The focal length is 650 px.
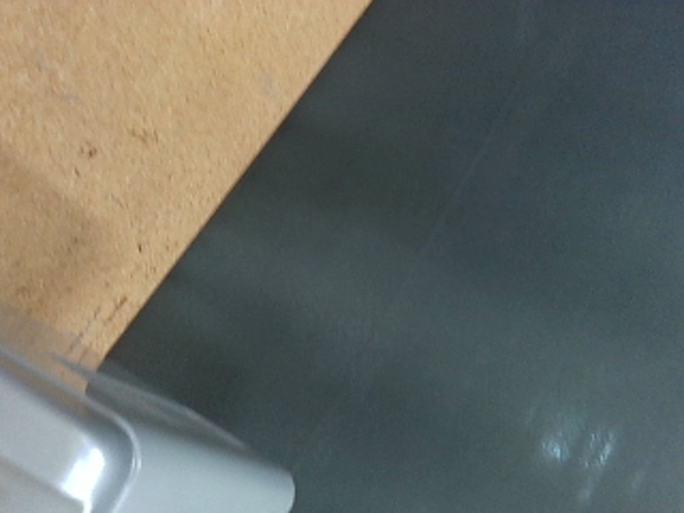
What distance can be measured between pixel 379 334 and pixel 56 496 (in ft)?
1.25

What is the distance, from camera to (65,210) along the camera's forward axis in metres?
0.45

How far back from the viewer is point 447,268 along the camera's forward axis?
0.56 metres

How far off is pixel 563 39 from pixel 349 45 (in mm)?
210

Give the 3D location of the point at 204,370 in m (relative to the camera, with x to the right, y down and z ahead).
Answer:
(-0.125, 0.099, 0.553)

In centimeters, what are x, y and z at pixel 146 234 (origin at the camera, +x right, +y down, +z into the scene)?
(-16.8, -1.6, 53.6)

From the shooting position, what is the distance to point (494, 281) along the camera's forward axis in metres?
0.54

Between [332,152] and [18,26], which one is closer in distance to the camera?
[18,26]

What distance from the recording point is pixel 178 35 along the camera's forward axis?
47.2cm

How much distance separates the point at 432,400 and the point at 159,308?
251mm

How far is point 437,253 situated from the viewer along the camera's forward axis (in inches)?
22.13

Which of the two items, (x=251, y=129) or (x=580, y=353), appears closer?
(x=580, y=353)

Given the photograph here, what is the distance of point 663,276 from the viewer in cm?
52.1

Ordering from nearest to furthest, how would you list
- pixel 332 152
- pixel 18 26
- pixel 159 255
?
pixel 18 26, pixel 159 255, pixel 332 152

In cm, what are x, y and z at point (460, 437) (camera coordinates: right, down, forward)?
(8.2, 13.9, 49.7)

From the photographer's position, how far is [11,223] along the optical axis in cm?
41.9

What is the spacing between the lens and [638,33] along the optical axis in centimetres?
63.1

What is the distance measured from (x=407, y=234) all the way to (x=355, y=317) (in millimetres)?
87

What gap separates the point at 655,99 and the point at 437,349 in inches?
12.06

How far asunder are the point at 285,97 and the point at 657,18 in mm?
367

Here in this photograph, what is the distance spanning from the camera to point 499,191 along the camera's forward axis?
0.57m

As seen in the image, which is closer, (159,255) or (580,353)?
(580,353)

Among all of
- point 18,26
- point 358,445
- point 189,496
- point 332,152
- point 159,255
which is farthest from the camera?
point 332,152
